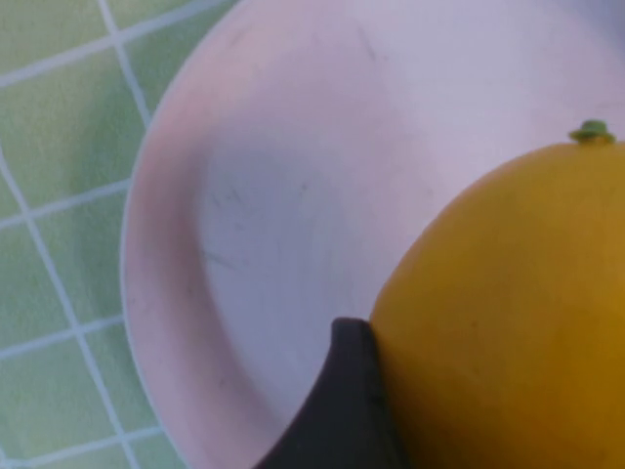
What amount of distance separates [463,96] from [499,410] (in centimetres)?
11.3

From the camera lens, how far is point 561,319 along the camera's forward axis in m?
0.080

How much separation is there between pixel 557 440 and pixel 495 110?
0.384ft

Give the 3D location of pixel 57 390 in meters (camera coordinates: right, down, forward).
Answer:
(-0.091, 0.054, 0.216)

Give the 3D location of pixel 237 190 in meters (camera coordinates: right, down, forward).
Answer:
(-0.023, -0.017, 0.189)

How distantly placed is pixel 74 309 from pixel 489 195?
161 mm

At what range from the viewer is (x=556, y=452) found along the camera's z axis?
0.252 feet

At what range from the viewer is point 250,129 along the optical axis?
0.185 metres

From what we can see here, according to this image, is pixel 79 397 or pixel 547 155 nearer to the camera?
pixel 547 155

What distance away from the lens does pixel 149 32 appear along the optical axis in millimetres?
187

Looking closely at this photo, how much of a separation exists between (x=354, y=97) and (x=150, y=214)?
7.1cm

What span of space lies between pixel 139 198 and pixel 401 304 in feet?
0.343

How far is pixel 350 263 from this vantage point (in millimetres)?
188

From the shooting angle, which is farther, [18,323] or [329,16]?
[18,323]

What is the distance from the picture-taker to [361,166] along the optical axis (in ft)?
0.596

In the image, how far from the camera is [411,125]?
0.580ft

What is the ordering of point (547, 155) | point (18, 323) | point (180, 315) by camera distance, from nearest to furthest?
point (547, 155), point (180, 315), point (18, 323)

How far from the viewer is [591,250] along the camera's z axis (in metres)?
0.082

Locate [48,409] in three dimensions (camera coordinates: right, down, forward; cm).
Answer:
(-9.5, 6.1, 21.8)

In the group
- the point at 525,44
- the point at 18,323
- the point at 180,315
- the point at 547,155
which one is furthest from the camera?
the point at 18,323

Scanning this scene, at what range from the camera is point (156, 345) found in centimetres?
18.7

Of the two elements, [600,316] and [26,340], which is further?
[26,340]

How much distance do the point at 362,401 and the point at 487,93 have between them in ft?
0.396
